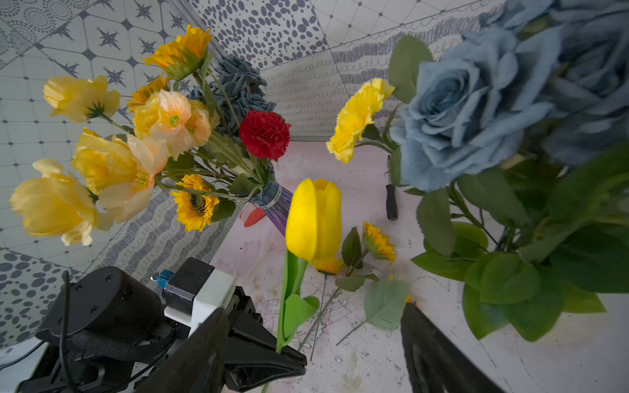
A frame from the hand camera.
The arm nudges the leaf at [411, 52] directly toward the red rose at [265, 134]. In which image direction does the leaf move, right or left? left
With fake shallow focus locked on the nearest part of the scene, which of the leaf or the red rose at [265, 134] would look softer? the red rose
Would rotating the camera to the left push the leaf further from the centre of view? yes
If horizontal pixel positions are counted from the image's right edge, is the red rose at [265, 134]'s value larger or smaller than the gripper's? larger
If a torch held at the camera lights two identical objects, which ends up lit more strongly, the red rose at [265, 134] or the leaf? the leaf
